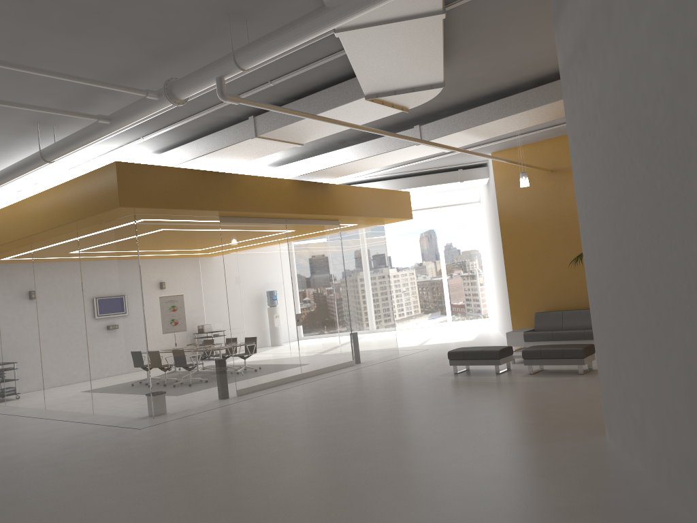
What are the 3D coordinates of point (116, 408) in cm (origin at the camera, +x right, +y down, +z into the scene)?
(-394, 249, 1024)

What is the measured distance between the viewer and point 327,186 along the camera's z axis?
502 inches

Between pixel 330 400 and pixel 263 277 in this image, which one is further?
pixel 263 277

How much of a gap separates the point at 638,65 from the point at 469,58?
13.8 ft

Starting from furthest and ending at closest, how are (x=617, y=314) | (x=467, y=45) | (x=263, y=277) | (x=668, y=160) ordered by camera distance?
(x=263, y=277) → (x=467, y=45) → (x=617, y=314) → (x=668, y=160)

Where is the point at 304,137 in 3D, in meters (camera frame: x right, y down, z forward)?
(-0.68, -1.92, 9.36)

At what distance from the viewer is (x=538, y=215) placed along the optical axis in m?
13.4

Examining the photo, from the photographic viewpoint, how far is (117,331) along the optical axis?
1013 cm

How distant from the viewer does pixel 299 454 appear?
254 inches

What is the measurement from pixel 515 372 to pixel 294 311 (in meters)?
4.53

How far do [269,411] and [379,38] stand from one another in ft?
18.6

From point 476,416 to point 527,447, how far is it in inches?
60.5

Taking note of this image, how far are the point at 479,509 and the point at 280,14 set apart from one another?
4864mm

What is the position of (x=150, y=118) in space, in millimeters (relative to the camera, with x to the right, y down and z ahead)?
(-2911, -2092, 8857)

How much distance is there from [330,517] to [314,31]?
4020 millimetres

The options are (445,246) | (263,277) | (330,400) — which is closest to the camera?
(330,400)

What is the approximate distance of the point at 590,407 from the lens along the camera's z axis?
281 inches

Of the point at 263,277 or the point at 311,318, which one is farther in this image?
the point at 311,318

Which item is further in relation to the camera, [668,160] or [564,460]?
[564,460]

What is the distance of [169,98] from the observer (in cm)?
655

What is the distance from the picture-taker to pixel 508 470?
5.20 m

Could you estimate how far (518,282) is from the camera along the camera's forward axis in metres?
13.8

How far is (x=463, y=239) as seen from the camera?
22.1 metres
